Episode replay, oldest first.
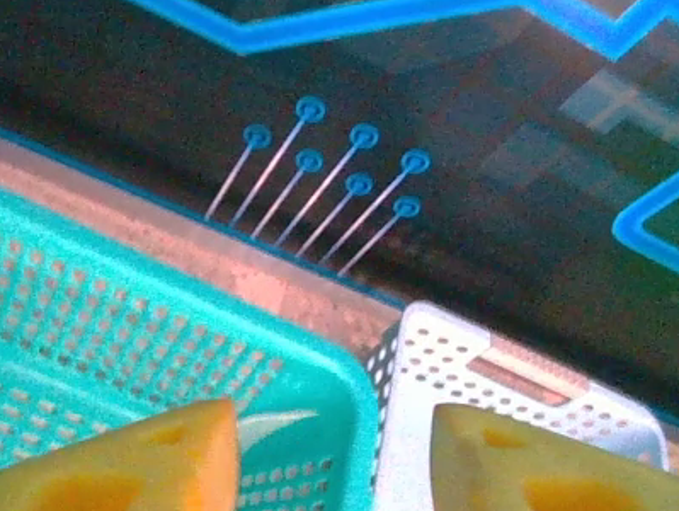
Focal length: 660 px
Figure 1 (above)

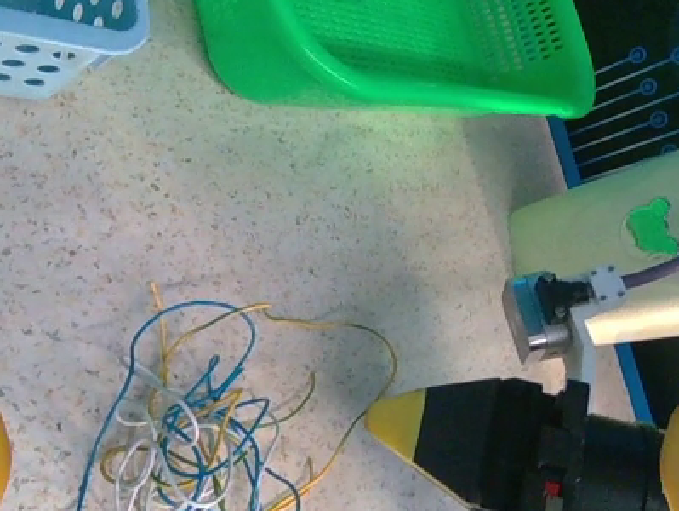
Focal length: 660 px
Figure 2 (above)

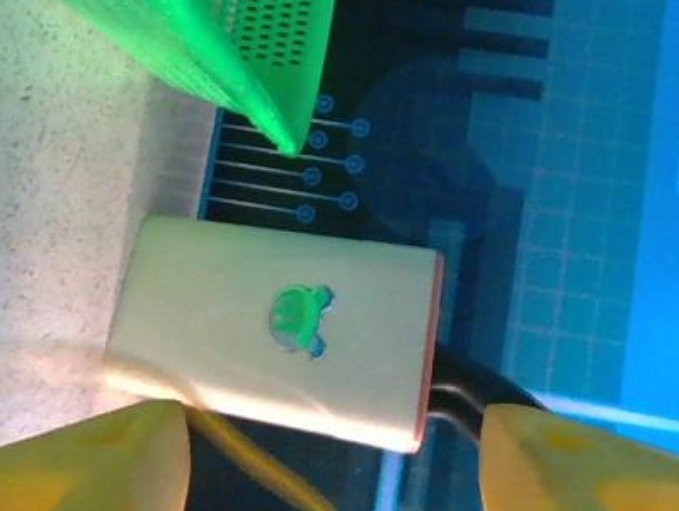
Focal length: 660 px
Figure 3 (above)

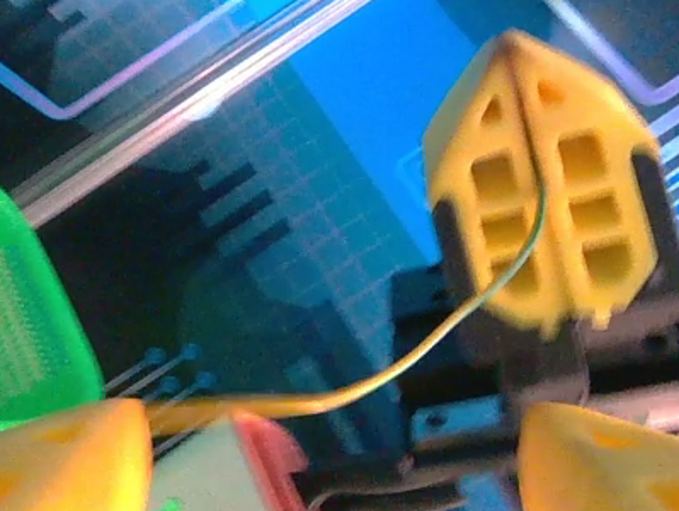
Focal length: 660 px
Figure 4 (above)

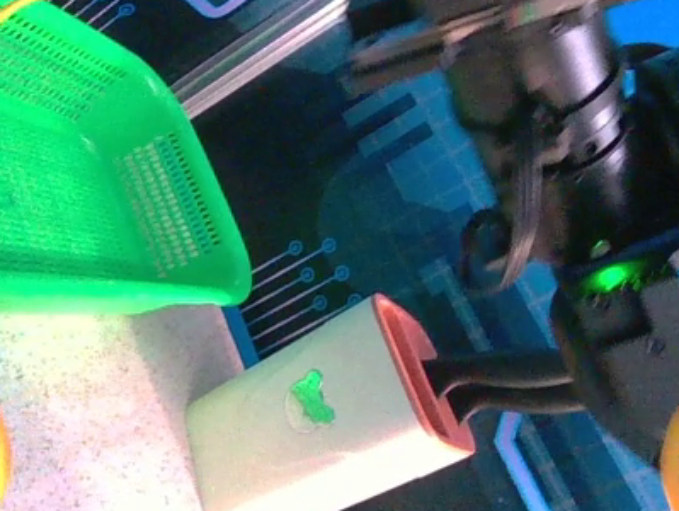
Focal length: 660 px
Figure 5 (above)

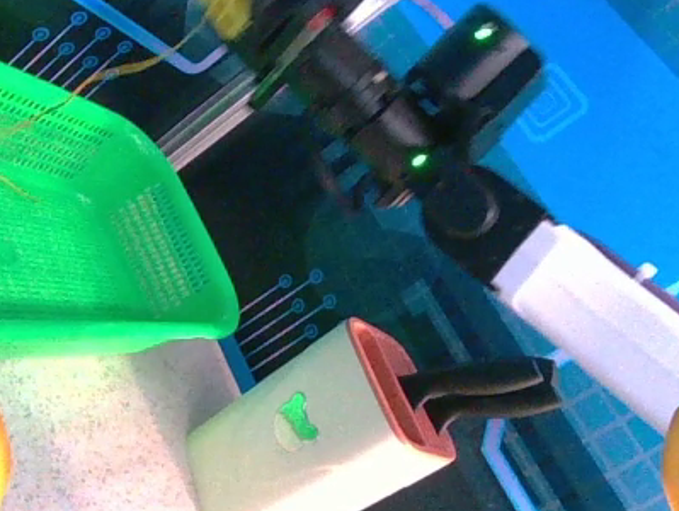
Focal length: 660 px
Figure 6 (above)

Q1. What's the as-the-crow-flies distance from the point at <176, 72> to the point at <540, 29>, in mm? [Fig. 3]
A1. About 439mm.

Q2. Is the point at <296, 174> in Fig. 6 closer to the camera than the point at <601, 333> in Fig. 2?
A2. No.

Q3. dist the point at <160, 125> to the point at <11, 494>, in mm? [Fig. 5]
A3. About 374mm.

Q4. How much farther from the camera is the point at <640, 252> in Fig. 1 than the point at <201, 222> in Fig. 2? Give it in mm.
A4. 90mm.

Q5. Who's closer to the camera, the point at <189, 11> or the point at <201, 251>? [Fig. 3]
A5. The point at <189, 11>.

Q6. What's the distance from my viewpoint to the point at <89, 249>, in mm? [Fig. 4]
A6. About 810mm.

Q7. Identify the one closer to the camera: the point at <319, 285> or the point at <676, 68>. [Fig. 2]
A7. The point at <319, 285>.

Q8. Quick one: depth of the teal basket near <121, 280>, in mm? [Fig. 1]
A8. About 312mm.

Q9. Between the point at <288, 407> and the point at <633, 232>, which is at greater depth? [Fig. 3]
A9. The point at <633, 232>.

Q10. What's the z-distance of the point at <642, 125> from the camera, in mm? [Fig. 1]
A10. About 361mm.

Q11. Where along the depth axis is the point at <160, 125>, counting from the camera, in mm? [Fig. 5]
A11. About 654mm.

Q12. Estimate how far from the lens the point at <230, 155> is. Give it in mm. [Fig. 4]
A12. About 799mm.

